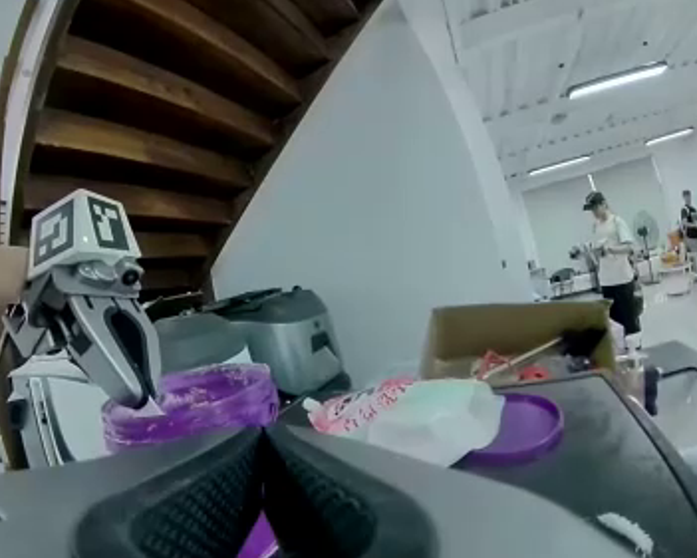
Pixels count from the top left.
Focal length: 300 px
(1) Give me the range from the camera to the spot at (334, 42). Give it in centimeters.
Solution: 139.6 centimeters
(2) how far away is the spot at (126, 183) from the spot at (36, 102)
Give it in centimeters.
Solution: 60.3 centimeters
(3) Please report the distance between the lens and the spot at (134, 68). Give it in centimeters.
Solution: 77.8 centimeters
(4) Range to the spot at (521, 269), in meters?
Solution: 1.760 meters
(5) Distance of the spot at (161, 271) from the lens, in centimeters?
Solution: 170.1 centimeters
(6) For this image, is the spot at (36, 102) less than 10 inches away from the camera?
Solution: no
